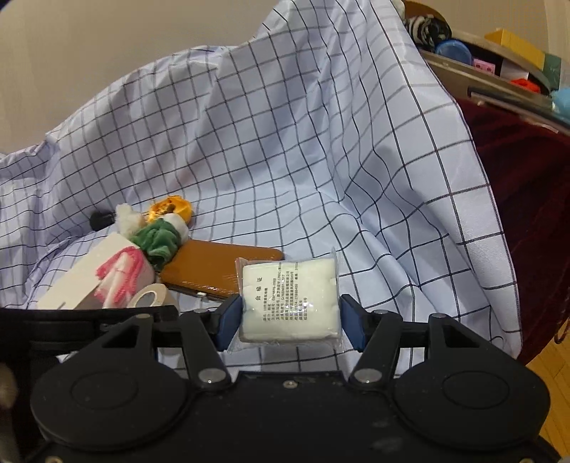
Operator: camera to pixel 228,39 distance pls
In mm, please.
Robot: around 403 mm
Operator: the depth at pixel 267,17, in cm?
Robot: around 35.9 cm
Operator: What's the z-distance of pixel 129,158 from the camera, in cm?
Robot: around 44.4 cm
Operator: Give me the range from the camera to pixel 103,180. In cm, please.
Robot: around 43.6 cm
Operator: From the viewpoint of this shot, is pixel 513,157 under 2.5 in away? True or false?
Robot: false
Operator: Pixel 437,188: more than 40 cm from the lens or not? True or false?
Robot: false
